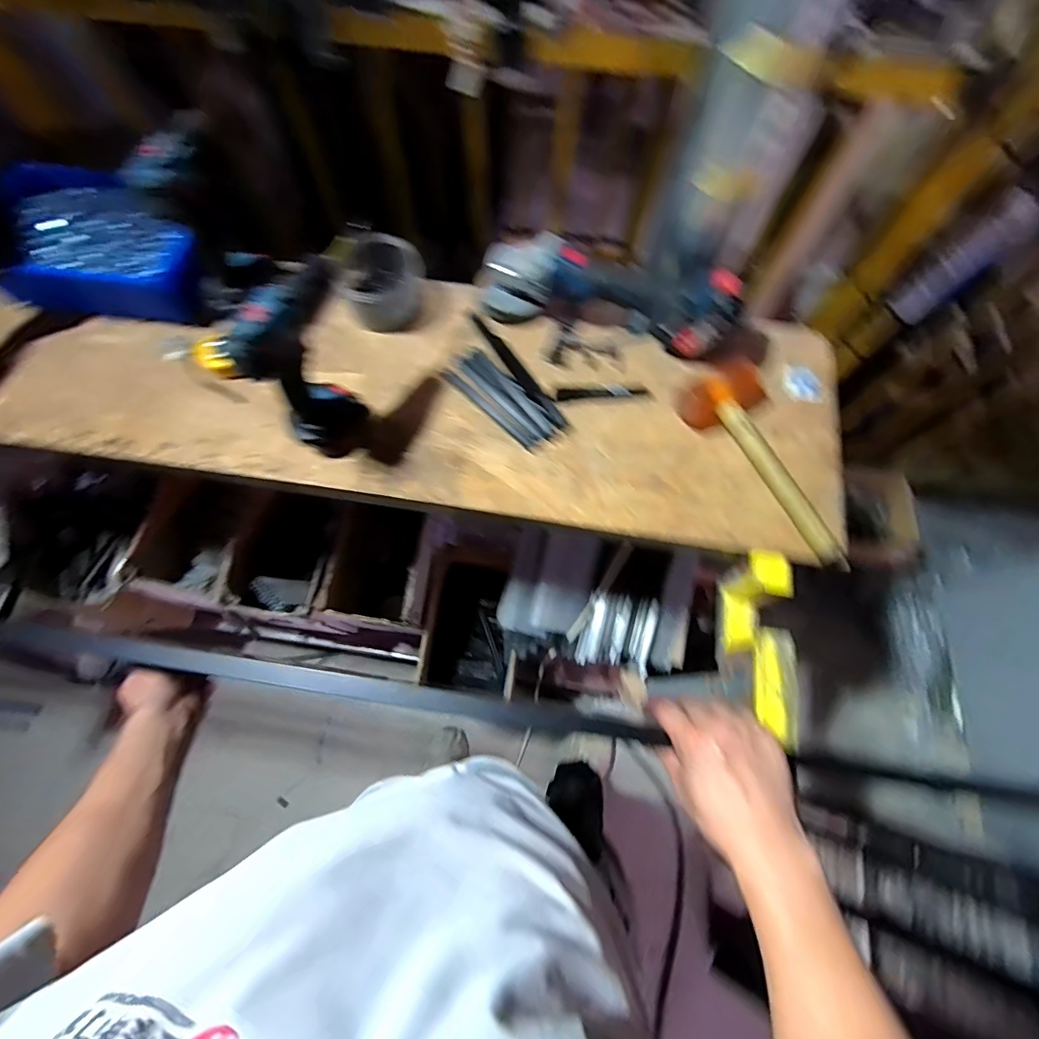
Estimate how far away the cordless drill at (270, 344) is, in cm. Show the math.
Opposite edges: (198, 341), (350, 452)
True span across the line of sight ~ 22.7 cm
Span in pixels = sqrt((350 - 198)**2 + (452 - 341)**2) = 188 px
Focal length ~ 480 px
Distance = focal length * true span / span in pixels = 480 * 22.7 / 188 = 58.0 cm
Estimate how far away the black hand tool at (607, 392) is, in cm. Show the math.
Opposite edges: (553, 395), (649, 390)
True span across the line of sight ~ 13.9 cm
Span in pixels = sqrt((649 - 553)**2 + (395 - 390)**2) = 96 px
Distance = focal length * true span / span in pixels = 480 * 13.9 / 96 = 69.5 cm
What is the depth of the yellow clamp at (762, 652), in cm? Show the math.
Opposite edges: (777, 553), (785, 751)
True span across the line of sight ~ 26.7 cm
Span in pixels = sqrt((785 - 777)**2 + (751 - 553)**2) = 198 px
Distance = focal length * true span / span in pixels = 480 * 26.7 / 198 = 64.7 cm
